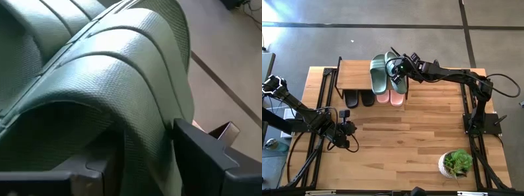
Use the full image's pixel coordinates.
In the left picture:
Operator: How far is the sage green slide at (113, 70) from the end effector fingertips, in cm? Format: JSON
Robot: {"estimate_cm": 3.9}
